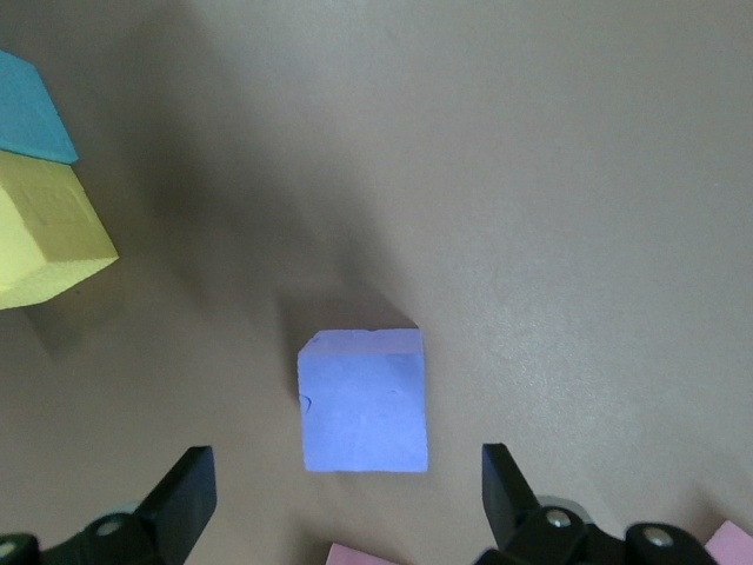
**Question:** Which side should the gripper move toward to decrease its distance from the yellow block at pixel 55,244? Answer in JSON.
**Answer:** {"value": "left"}

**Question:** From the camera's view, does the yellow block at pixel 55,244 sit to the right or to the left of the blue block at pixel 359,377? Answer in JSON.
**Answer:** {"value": "left"}

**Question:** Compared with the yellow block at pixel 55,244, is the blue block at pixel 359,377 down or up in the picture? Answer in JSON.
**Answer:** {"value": "down"}

